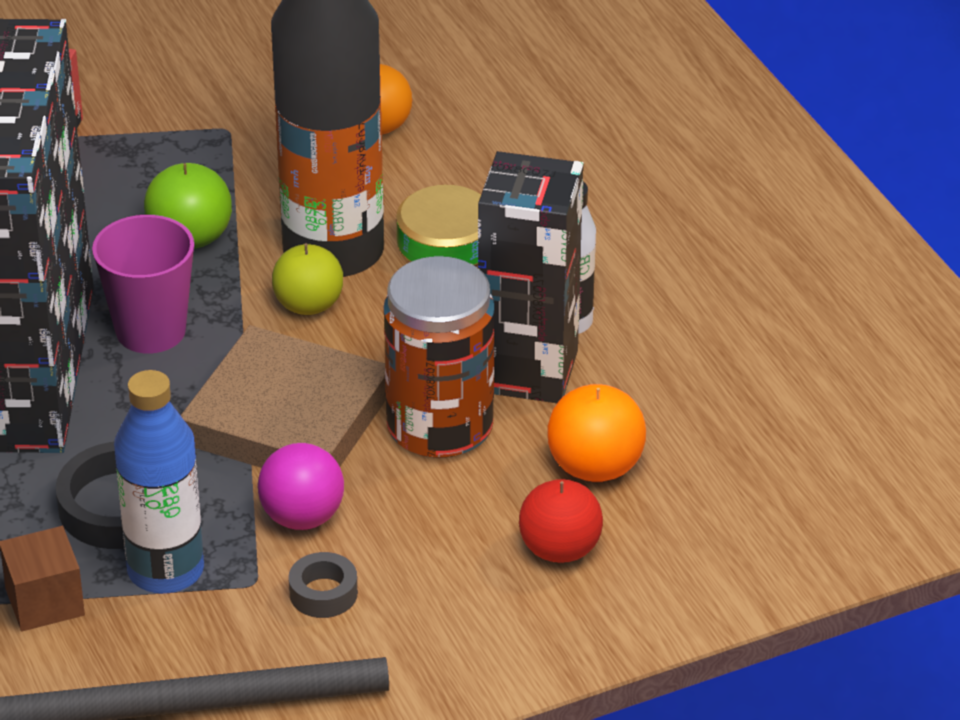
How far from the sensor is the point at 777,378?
2.509 metres

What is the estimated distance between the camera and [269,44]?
9.426 feet

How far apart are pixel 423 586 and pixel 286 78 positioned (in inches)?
17.66

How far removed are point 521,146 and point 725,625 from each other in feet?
2.034

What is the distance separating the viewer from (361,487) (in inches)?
94.82

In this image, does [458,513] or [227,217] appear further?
[227,217]

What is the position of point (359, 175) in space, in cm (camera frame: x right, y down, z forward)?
(-10.0, -15.4, 254.7)

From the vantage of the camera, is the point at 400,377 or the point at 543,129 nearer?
the point at 400,377

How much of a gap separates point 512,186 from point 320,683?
1.406ft

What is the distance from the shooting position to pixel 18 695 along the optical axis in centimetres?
220.6

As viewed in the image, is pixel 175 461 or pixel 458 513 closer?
pixel 175 461

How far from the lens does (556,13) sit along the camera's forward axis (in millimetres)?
2913

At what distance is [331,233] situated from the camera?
257.7 cm

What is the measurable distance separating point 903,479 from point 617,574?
0.253m

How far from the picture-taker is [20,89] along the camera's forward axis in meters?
2.344

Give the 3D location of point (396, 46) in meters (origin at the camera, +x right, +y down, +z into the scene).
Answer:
(-0.078, -0.294, 2.871)

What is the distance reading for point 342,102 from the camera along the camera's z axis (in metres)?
2.492
